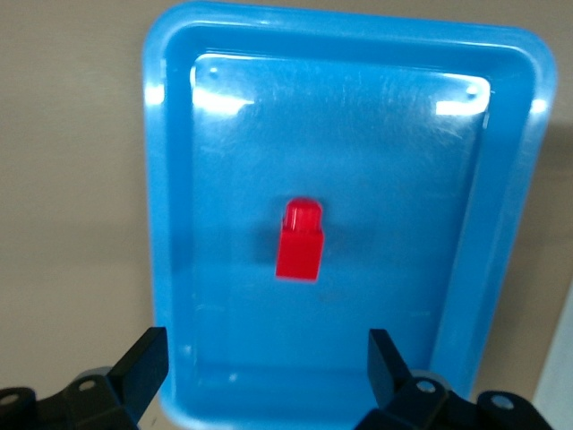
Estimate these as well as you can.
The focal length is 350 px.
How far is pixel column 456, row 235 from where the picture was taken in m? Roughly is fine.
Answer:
0.28 m
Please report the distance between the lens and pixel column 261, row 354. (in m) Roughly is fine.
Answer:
0.31 m
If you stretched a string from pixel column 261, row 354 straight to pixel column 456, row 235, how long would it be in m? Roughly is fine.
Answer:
0.20 m
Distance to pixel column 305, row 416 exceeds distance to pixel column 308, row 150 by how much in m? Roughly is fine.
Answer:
0.05 m
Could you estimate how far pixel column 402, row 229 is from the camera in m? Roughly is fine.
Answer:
0.28 m
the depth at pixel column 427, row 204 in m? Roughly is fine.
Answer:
0.27 m
